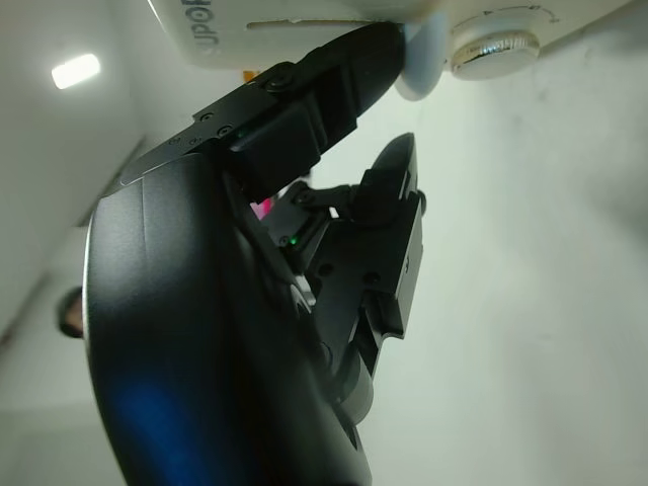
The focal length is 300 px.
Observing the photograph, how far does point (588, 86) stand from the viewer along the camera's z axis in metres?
0.123

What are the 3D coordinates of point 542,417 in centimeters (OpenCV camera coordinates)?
(12.9, 10.4, 16.8)

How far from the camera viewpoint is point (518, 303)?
0.174m

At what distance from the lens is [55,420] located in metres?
1.031

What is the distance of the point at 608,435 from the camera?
13.6 cm

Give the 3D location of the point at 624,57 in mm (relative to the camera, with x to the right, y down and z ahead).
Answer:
(117, -68, 109)

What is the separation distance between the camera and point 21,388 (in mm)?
1101

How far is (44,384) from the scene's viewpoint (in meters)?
1.105

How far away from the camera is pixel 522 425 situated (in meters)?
0.181

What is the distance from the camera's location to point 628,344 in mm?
126

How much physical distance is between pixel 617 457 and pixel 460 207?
0.488 ft

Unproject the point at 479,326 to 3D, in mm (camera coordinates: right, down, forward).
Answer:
(110, 62, 203)

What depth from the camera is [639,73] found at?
106 millimetres
